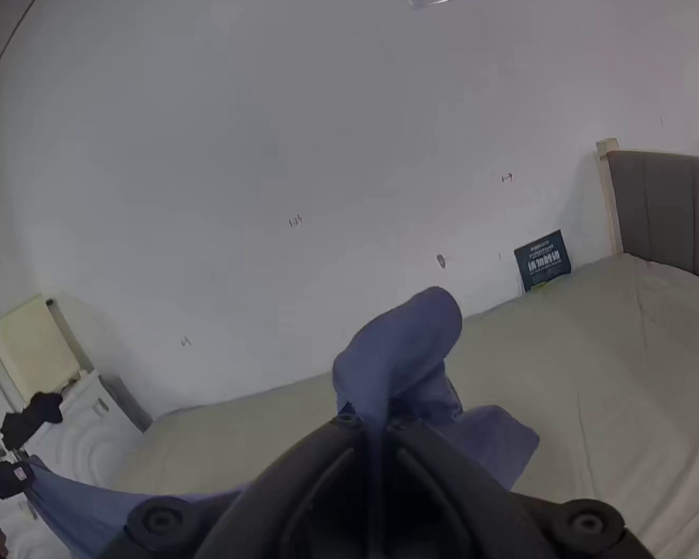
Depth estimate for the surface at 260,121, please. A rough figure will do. 76 centimetres
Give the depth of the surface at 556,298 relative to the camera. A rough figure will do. 69 centimetres
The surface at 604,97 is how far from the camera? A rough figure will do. 59 centimetres
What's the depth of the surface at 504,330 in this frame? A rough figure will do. 70 centimetres
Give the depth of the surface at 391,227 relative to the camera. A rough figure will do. 82 centimetres
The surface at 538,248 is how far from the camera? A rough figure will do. 79 centimetres
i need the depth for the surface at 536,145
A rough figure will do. 69 centimetres
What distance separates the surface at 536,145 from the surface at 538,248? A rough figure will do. 31 centimetres
